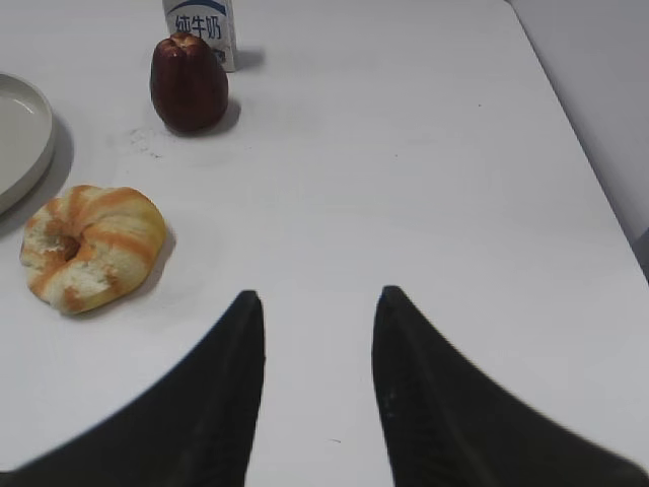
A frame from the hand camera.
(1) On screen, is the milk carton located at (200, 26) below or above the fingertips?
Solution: above
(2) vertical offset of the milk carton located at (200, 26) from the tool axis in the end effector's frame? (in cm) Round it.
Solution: up: 5 cm
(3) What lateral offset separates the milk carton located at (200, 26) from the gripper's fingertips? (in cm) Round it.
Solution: left: 11 cm
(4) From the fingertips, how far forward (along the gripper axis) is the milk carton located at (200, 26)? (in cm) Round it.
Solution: 41 cm
